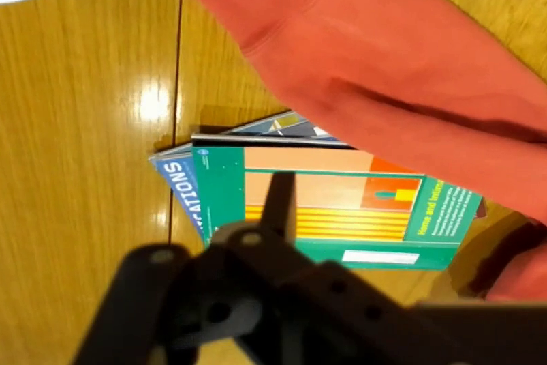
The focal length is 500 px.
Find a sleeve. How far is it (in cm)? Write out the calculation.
Location: (385, 44)
Endpoints: (363, 148), (451, 3)
Apparent size = sqrt((451 - 363)**2 + (148 - 3)**2) = 170 px
Real size ~ 13.4 cm
Distance from the camera = focal length * real size / apparent size = 500 * 13.4 / 170 = 39.4 cm
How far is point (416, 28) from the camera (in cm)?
36.7
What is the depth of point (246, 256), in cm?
10.8
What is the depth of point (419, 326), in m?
0.08
